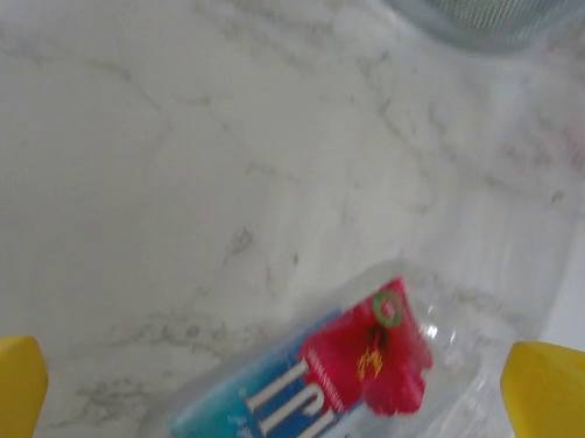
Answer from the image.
When pixel (357, 78) and pixel (197, 129) are compared by distance to the camera, the closer is pixel (197, 129).
As the crow flies, pixel (15, 154) to pixel (282, 319) is five inches.
In the real scene, pixel (357, 78) and pixel (197, 129) are separated by four inches, point to point.
Of pixel (282, 319) and pixel (443, 197), the one sitting further away is pixel (443, 197).
Looking through the camera, pixel (238, 11) is about ten inches away.
Judging by eye, pixel (311, 12) is ten inches from the camera.
The distance between the lens and pixel (15, 154) is seven inches.
